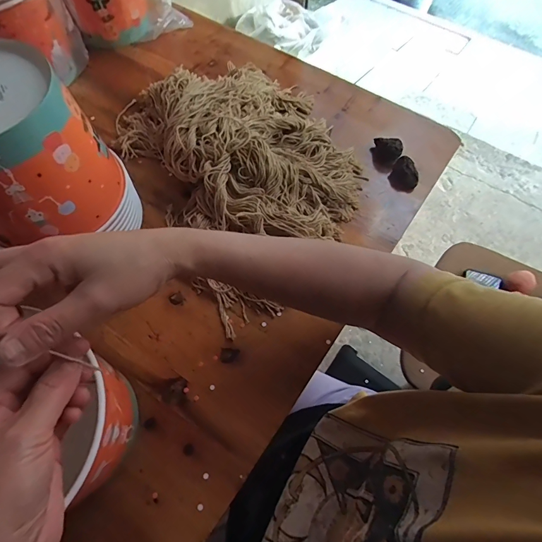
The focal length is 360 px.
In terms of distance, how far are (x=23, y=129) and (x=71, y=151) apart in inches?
1.66

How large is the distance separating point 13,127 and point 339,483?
15.98 inches

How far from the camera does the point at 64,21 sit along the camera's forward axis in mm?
505

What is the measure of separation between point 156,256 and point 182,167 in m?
0.24

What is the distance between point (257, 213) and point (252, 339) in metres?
0.14

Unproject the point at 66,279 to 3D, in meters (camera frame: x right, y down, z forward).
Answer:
(-0.123, 0.005, 0.214)

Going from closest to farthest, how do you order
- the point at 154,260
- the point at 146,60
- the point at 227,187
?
the point at 154,260 < the point at 227,187 < the point at 146,60

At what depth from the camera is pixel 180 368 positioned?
0.38m

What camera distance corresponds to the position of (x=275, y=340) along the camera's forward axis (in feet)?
1.32

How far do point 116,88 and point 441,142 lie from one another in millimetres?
515

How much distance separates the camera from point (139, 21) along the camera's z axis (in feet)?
1.97

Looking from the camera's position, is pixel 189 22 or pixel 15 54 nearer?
pixel 15 54

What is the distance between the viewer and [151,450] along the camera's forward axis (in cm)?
35.0

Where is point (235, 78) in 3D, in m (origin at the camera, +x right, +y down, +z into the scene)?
(-0.052, -0.286, 0.528)

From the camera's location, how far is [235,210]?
1.389 feet

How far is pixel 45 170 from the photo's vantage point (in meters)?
0.31

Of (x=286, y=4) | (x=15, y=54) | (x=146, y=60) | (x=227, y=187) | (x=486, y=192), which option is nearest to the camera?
(x=15, y=54)

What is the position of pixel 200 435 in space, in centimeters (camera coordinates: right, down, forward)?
(-7.1, 16.5, 35.7)

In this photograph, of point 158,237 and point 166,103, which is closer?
point 158,237

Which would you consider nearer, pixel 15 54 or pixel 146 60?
pixel 15 54

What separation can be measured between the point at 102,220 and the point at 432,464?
372mm

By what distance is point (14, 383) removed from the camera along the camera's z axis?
0.726ft

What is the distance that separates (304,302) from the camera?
31.4 centimetres
